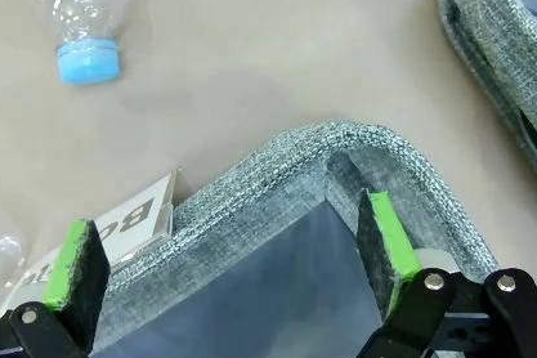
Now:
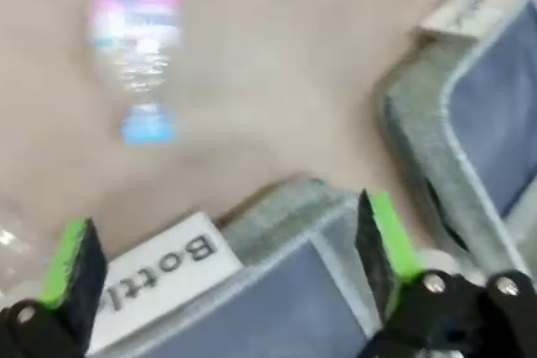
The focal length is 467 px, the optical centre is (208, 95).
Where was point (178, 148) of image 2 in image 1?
[145, 92]
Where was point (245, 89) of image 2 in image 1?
[231, 8]
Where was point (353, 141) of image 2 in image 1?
[406, 68]
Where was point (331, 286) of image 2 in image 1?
hidden
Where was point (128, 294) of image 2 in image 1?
hidden
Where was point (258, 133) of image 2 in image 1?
[253, 65]
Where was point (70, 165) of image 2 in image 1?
[26, 120]
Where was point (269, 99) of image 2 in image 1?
[267, 18]
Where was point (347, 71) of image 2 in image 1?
out of view
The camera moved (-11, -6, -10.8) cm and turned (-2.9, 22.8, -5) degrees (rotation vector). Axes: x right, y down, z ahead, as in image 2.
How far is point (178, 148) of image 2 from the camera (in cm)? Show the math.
Same point in image 1: (145, 92)
Lens distortion: small
Without the rotation = (145, 92) rotated by (2.9, -22.8, 5) degrees = (-65, 50)
Parallax in x = -65 − 178 = -243 px
Pixels from centre = -65 − 208 = -273 px
Depth = (focal length × move right − pixels from centre × move ahead) ÷ parallax = (467 × (-11) − (-273) × (-10.8)) ÷ (-243) = (-5137 − 2948.4) ÷ (-243) = -8085.4 ÷ (-243) = 33.3 cm
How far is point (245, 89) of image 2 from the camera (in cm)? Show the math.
Same point in image 1: (231, 8)
Lens distortion: small
Without the rotation = (231, 8) rotated by (2.9, -22.8, 5) degrees = (47, -29)
Parallax in x = 47 − 245 = -198 px
Pixels from centre = 47 − 208 = -161 px
Depth = (focal length × move right − pixels from centre × move ahead) ÷ parallax = (467 × (-11) − (-161) × (-10.8)) ÷ (-198) = (-5137 − 1738.8) ÷ (-198) = -6875.8 ÷ (-198) = 34.7 cm
